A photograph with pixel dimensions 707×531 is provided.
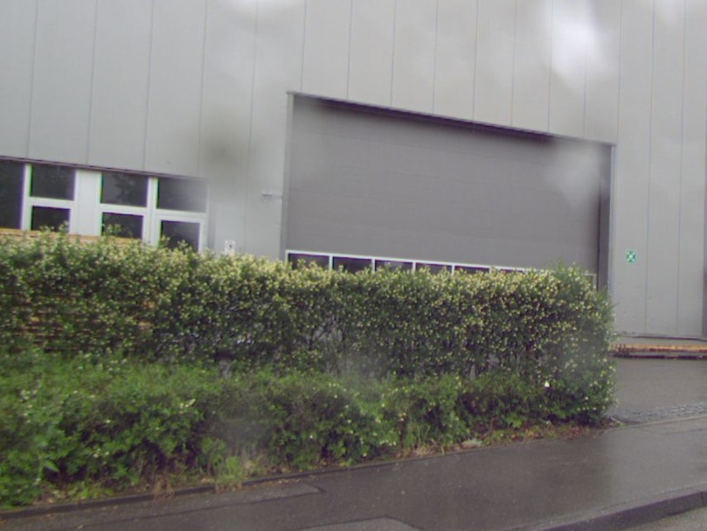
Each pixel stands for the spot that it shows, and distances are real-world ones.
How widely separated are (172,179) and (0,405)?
11428mm

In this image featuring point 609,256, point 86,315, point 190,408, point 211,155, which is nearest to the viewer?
point 190,408

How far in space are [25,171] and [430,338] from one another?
10509 mm

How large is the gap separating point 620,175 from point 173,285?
610 inches

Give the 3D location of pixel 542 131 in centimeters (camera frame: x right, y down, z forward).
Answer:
(445, -302, 2011)

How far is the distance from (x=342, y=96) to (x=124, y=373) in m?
12.1

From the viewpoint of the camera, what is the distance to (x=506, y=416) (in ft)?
27.5

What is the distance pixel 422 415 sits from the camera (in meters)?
7.79

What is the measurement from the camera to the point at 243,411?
273 inches

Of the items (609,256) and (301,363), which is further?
(609,256)

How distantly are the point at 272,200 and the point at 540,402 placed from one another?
10.2m

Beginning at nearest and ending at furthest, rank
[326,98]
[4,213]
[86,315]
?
1. [86,315]
2. [4,213]
3. [326,98]

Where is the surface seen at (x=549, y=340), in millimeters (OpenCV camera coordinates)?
(2018, 746, 8765)

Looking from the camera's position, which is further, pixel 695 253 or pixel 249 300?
pixel 695 253

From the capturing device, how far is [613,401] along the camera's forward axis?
34.7ft

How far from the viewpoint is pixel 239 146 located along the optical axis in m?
17.6

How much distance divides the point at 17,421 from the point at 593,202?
17085 mm

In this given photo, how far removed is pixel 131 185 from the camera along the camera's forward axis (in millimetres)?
16917

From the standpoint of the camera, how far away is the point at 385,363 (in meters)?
8.36

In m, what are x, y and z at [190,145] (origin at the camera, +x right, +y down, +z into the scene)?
(-3.11, -2.22, 17.22)

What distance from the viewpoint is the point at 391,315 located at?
27.0 ft

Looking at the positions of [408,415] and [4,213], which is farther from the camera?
[4,213]

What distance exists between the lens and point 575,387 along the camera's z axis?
8.62 metres
